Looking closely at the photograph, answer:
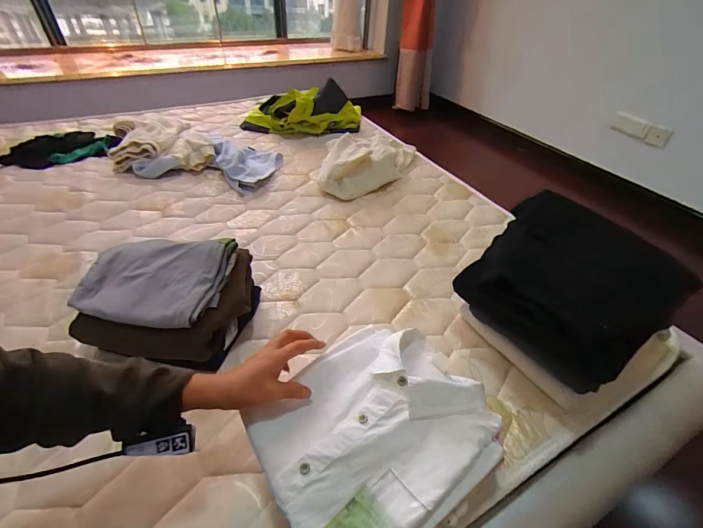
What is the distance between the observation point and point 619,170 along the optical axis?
73.24 inches

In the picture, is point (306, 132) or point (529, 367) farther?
point (306, 132)

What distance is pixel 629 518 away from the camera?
1.426 m

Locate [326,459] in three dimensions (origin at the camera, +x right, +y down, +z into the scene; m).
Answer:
(-0.028, 0.221, 0.387)

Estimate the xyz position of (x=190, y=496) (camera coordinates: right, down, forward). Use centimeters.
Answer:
(-21.2, 30.7, 45.0)

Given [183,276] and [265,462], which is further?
[183,276]

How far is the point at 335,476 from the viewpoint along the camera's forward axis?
0.381m

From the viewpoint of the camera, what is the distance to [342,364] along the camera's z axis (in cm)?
50.2

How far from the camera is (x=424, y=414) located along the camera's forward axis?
0.432 meters

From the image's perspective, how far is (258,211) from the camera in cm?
94.1

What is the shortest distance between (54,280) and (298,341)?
24.95 inches

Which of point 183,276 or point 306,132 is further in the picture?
point 306,132

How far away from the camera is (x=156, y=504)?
17.53 inches

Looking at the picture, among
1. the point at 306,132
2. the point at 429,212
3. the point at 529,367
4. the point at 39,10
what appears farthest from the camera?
the point at 39,10

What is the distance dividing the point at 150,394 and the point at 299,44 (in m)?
2.235

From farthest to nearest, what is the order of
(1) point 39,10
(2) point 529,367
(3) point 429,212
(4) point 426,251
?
1. (1) point 39,10
2. (3) point 429,212
3. (4) point 426,251
4. (2) point 529,367

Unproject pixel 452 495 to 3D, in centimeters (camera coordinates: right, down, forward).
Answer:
(11.2, 25.8, 37.9)

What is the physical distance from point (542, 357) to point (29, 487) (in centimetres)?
75.2

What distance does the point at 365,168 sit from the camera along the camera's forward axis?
3.284 ft

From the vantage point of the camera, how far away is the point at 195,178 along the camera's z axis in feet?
3.474

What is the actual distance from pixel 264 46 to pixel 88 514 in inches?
92.17

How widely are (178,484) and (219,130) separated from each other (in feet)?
3.906

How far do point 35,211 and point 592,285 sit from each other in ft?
4.116
